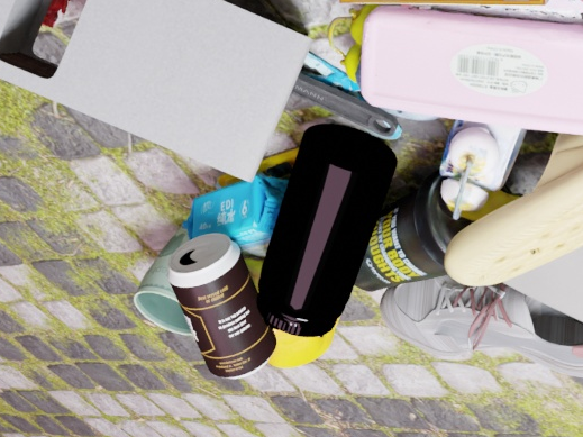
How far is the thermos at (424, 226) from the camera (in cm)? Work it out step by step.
Opposite edges: (356, 285), (513, 198)
Actual size parallel to the image plane ≈ 16.2 cm
Size in pixels = √((513 - 356)² + (285 - 198)²) = 179 px
Focal length ≈ 1030 px
Depth = focal length · actual size / size in pixels = 1030 · 16.2 / 179 = 93.2 cm
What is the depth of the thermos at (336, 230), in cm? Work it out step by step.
Opposite edges: (356, 129), (288, 334)
Actual size parallel to the image plane ≈ 19.5 cm
Size in pixels = √((356 - 288)² + (334 - 129)²) = 216 px
Depth = focal length · actual size / size in pixels = 1030 · 19.5 / 216 = 93.0 cm
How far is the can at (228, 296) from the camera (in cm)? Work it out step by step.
Opposite edges: (192, 238), (250, 372)
Actual size parallel to the image plane ≈ 13.9 cm
Size in pixels = √((250 - 192)² + (372 - 238)²) = 146 px
Depth = focal length · actual size / size in pixels = 1030 · 13.9 / 146 = 98.1 cm
